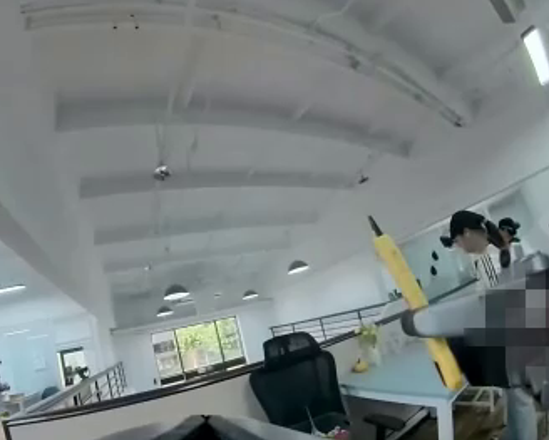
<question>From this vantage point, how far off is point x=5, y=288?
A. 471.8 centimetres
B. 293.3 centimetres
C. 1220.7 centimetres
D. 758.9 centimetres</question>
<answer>B</answer>
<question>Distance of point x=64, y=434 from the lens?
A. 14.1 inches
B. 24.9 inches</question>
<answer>B</answer>
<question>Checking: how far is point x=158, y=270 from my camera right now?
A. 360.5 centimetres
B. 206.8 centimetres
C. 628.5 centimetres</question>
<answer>C</answer>
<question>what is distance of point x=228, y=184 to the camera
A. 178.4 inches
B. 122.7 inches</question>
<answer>A</answer>
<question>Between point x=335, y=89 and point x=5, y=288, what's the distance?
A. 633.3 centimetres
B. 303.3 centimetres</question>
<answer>A</answer>
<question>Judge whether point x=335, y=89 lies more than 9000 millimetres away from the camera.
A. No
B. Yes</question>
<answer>A</answer>
